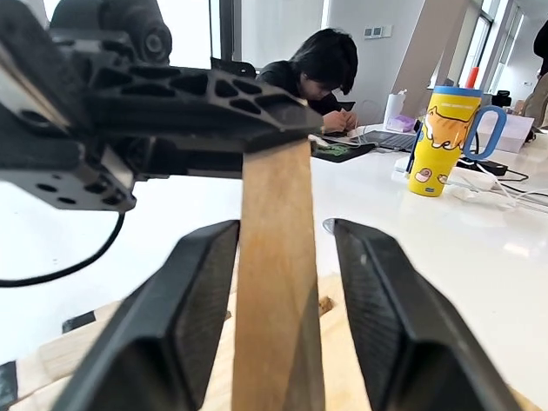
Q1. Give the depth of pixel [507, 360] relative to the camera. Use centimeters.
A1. Approximately 20.4 centimeters.

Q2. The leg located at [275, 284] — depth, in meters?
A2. About 0.090 meters from the camera.

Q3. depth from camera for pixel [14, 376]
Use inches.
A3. 6.0 inches.

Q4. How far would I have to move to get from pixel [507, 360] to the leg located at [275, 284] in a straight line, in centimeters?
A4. ~24.3 centimeters

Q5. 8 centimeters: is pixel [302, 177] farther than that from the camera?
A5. yes

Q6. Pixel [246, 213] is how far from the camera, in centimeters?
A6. The camera is 9.9 centimeters from pixel [246, 213].

